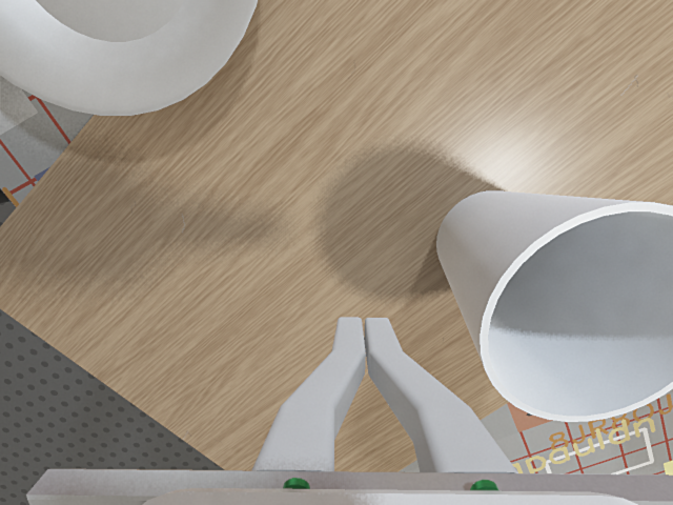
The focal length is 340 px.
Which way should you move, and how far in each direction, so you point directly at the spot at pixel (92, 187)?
left by 160 mm / up by 37 mm
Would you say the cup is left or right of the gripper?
right
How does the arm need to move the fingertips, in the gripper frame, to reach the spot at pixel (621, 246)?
right by 122 mm / up by 20 mm / forward by 39 mm
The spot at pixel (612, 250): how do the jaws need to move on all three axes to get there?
right by 123 mm / up by 16 mm / forward by 44 mm
